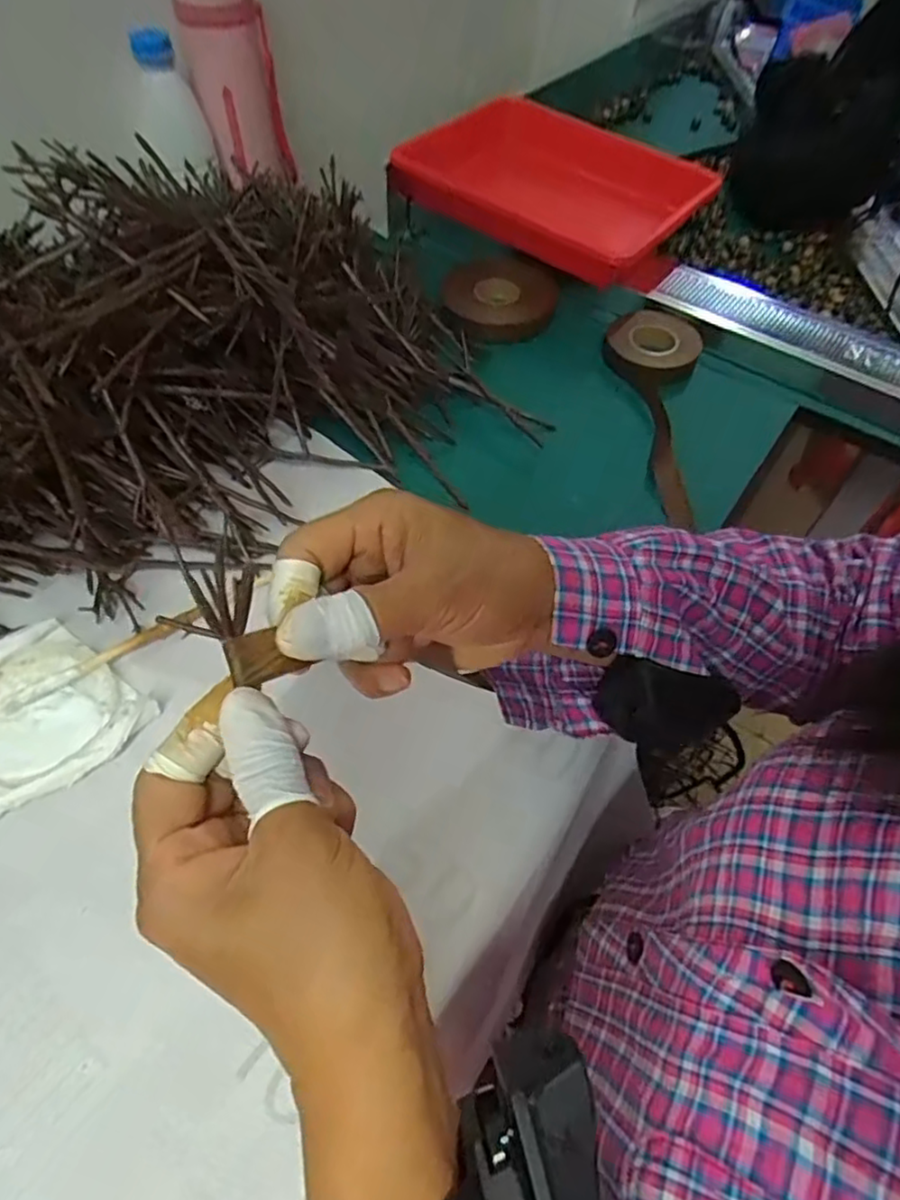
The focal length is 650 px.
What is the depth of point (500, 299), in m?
0.59
